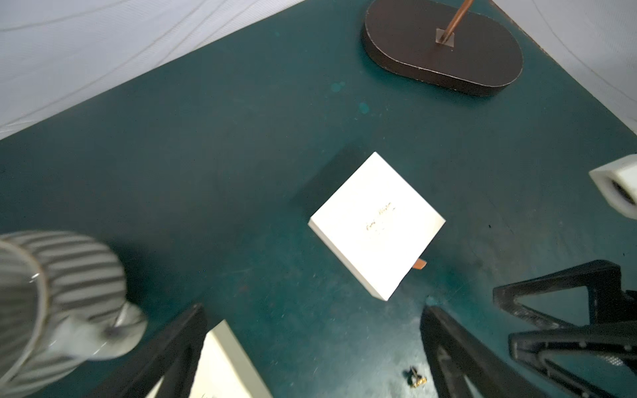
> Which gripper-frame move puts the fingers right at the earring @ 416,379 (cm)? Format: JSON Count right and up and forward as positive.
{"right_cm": 9.0, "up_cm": -14.3, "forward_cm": 4.6}
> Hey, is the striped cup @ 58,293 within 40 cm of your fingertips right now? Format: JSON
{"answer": true}
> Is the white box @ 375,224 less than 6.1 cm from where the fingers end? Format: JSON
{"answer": false}
